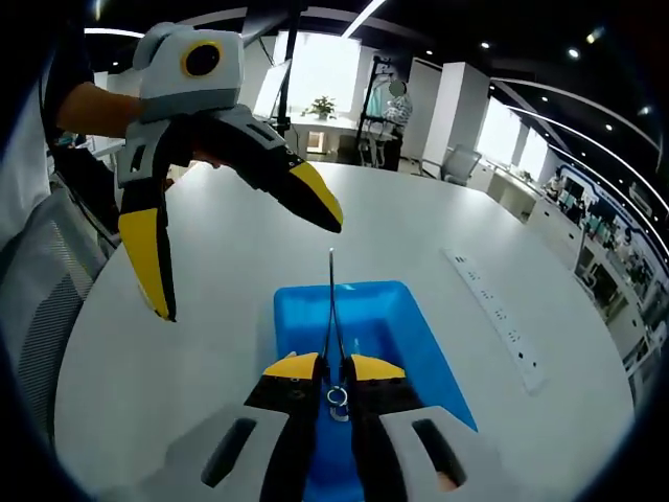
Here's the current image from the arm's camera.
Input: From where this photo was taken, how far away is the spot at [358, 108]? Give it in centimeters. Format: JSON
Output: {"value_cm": 340.3}
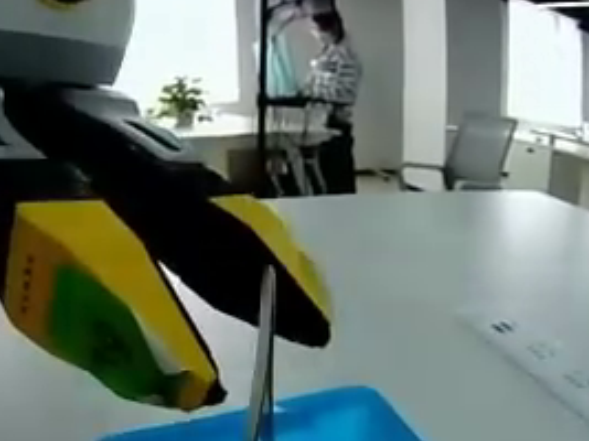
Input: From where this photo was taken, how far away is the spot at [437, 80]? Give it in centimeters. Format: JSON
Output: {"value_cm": 390.8}
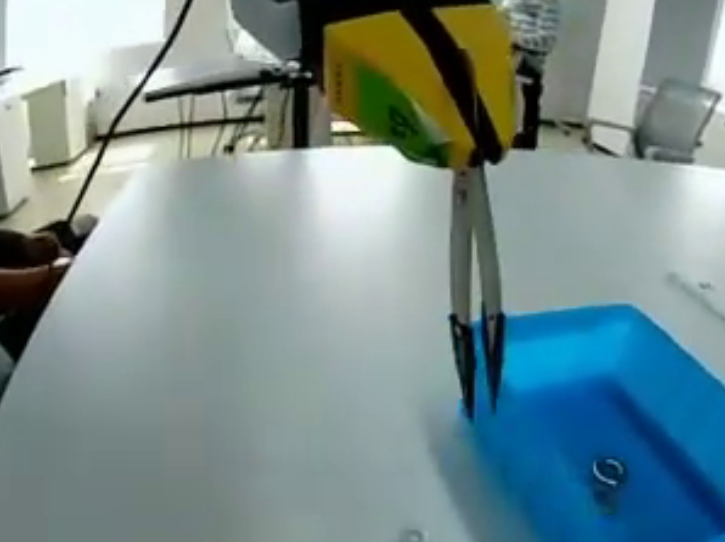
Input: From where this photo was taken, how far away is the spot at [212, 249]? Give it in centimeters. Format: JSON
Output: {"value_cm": 46.7}
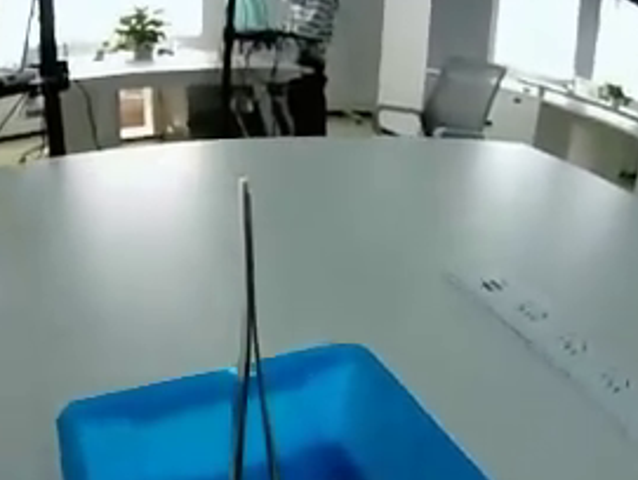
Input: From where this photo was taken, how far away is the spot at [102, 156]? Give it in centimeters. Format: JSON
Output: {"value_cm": 63.1}
